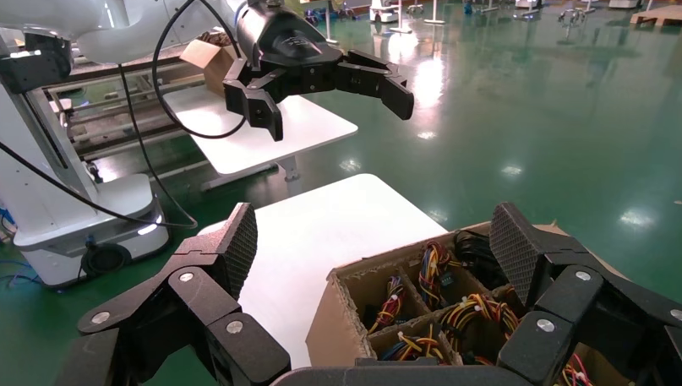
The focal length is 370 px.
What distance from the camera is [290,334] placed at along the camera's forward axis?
0.623 m

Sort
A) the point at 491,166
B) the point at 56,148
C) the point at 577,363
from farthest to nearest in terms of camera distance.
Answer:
1. the point at 491,166
2. the point at 56,148
3. the point at 577,363

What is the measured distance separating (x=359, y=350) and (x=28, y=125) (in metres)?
1.512

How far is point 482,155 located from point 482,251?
200.6 centimetres

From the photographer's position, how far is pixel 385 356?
39.9 cm

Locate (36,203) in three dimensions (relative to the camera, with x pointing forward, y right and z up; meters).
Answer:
(1.519, -1.246, -0.042)

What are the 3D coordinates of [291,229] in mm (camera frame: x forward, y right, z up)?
(872, -115, -86)

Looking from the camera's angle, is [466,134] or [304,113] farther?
[466,134]

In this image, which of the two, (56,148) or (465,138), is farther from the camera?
(465,138)

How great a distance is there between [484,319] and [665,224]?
1.867 meters

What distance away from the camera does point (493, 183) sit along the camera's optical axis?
2108 mm

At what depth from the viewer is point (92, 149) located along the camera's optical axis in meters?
2.482

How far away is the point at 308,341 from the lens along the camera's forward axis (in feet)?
1.718

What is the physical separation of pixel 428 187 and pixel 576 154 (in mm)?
1019

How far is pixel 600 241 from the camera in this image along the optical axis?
1641 millimetres

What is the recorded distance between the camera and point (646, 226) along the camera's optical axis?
5.551 ft

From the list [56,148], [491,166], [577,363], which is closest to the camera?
[577,363]

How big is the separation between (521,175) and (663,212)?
2.232ft

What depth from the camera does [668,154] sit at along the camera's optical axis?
219.0 cm

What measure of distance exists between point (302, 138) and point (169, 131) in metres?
1.797

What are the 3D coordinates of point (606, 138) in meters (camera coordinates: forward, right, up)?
(2.414, 1.777, 0.368)

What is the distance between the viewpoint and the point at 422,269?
45.9 centimetres

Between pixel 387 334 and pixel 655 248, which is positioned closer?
pixel 387 334
